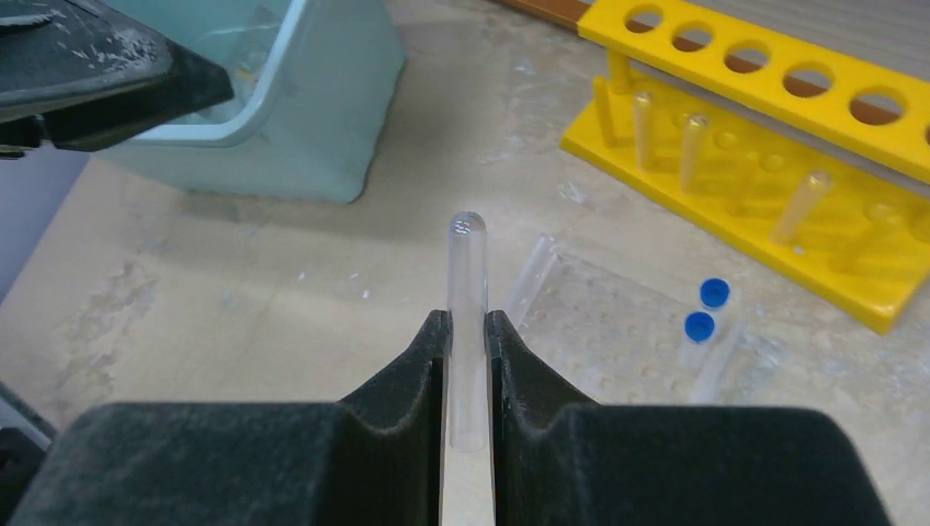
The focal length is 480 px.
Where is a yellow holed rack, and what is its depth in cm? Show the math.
Position in the image: (812, 236)
Edge pixels: (706, 229), (814, 45)
Span in the image = √((814 − 706)² + (229 − 45)²) = 213 px
Physical span ≈ 11.3 cm
Depth = focal length × physical span ÷ span in the image = 480 × 11.3 ÷ 213 = 25.5 cm
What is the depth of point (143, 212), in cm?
52.4
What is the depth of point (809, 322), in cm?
27.4
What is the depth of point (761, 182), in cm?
29.6
